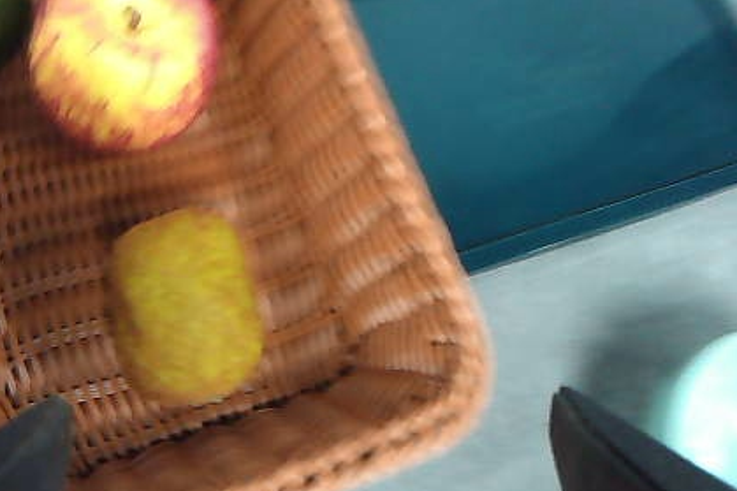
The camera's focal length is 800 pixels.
**Tell me how much farther the gripper must advance to line up with the wicker basket at (415, 257). Answer in m.**
About 0.170 m.

**State the lateral offset of the wicker basket at (415, 257) with respect to the gripper tips. Answer in m.**
0.037 m right.

